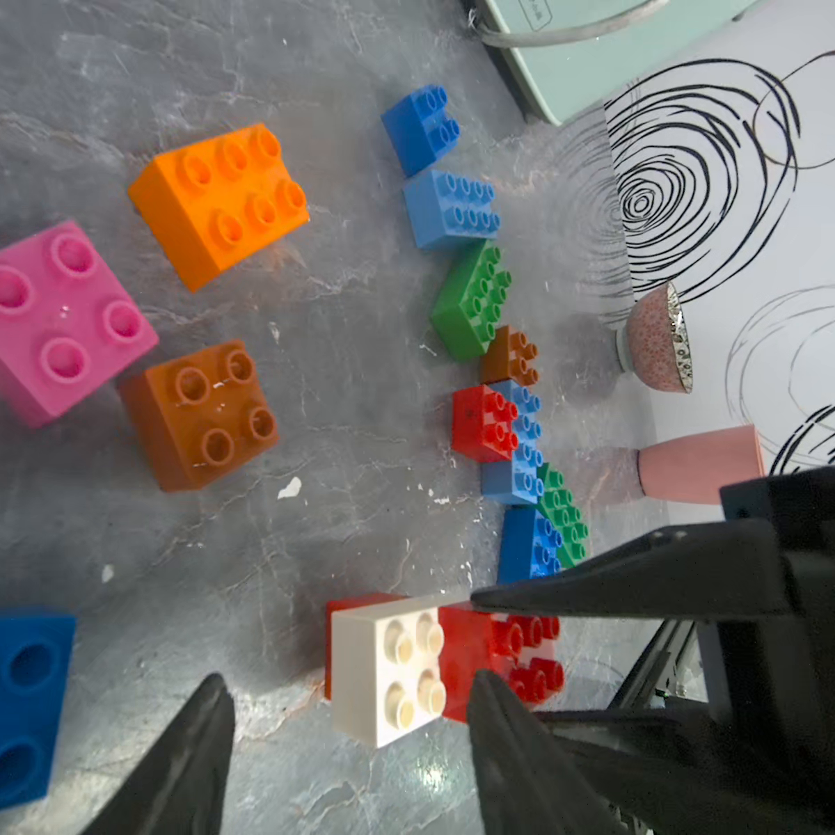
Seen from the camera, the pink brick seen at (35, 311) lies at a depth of 0.100 m.
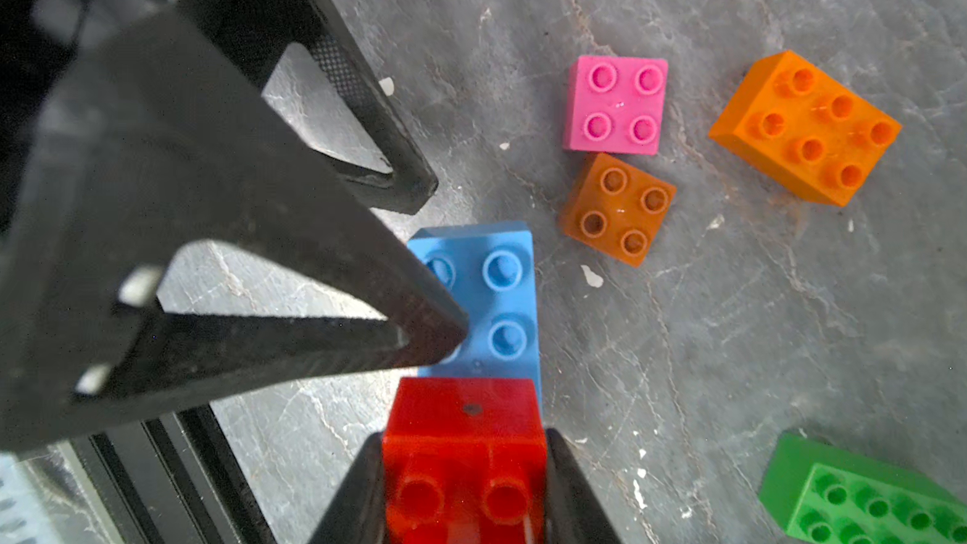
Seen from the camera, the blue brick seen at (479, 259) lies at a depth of 0.103 m.
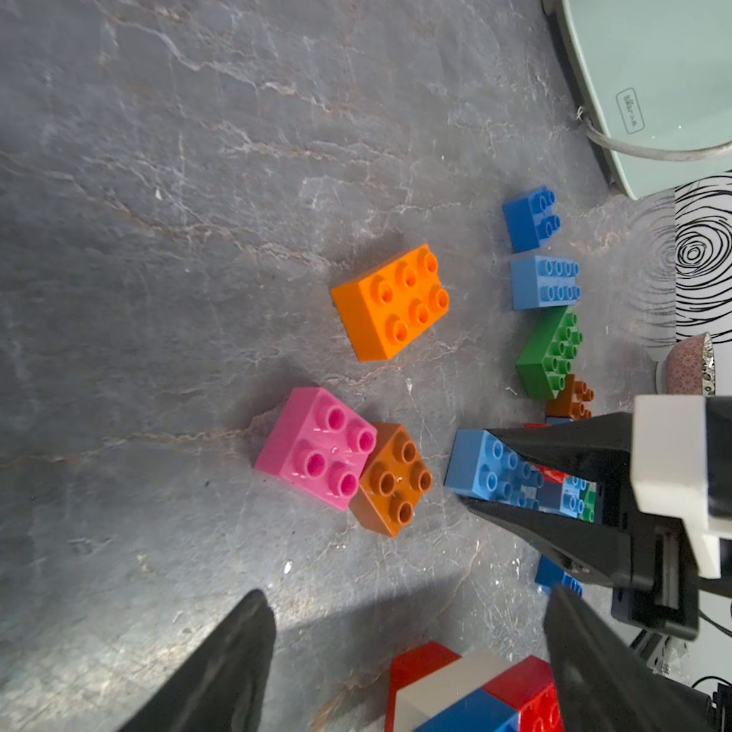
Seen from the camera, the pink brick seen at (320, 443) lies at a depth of 0.142 m.
